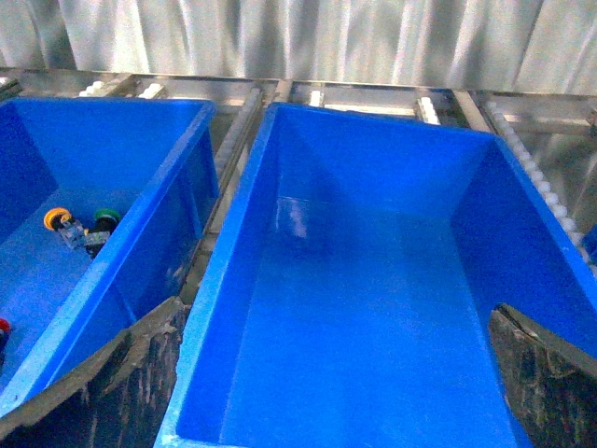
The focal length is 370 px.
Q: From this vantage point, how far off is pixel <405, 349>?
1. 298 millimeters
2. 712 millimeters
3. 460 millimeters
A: 3
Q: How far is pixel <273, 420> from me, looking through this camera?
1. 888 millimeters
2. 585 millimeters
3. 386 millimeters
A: 3
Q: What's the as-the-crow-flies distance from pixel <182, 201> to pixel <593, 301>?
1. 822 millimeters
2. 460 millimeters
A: 2
